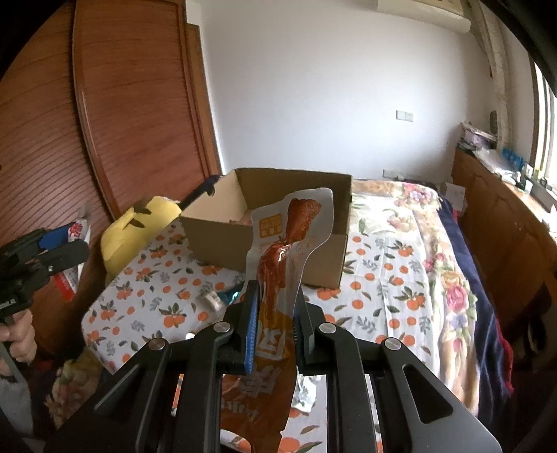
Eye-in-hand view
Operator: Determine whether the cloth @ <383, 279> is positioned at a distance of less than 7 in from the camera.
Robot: no
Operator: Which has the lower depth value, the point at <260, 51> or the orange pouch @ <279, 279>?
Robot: Pretty sure it's the orange pouch @ <279, 279>.
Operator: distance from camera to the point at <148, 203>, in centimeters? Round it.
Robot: I'd estimate 73 cm.
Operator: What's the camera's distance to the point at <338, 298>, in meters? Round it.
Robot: Depth: 0.34 m.
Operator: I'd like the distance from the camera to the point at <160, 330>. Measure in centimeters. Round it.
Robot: Depth: 31 cm.
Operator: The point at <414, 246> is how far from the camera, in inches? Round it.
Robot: It's roughly 16 in from the lens.
